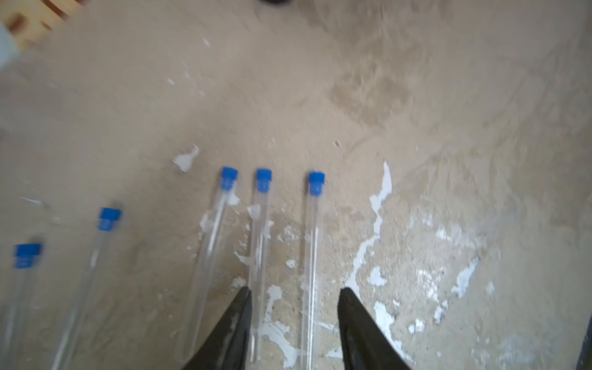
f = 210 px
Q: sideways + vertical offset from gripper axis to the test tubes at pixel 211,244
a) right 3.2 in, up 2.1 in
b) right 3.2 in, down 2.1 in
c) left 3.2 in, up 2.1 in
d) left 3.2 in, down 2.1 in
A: d)
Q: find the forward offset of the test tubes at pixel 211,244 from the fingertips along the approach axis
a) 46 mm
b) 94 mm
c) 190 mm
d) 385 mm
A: b)
